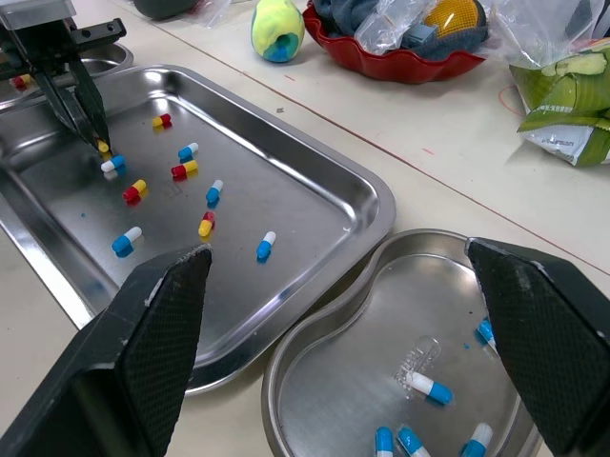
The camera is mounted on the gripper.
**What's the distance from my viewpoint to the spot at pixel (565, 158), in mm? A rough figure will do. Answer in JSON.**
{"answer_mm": 337}

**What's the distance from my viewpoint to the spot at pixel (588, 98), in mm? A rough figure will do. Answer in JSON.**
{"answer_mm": 296}

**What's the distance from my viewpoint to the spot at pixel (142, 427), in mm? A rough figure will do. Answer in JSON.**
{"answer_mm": 62}

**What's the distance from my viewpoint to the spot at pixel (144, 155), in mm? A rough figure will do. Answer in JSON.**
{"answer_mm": 318}

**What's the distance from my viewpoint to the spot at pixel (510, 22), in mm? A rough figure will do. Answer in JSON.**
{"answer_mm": 378}

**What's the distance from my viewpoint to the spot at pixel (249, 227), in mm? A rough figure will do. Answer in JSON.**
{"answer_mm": 269}

